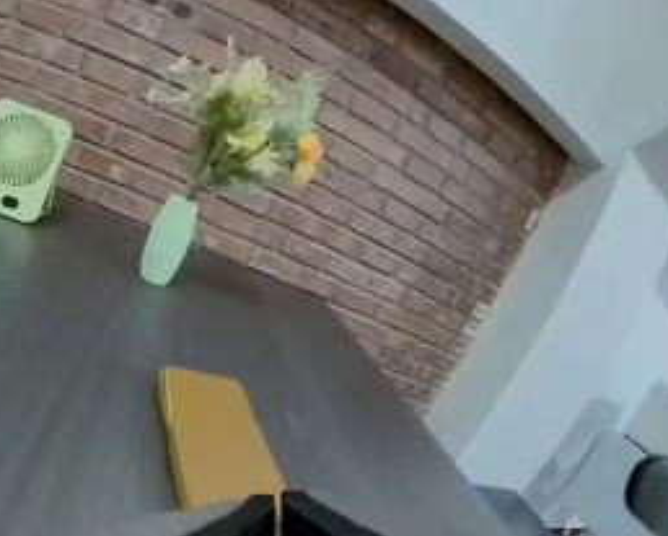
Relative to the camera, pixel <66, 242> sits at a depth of 0.483 m.
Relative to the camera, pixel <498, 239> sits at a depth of 1.083 m.
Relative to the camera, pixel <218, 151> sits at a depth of 0.465 m.
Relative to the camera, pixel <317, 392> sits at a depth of 0.453 m.
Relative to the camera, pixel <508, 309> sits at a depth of 1.085 m.
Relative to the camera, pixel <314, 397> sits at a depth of 0.437 m.
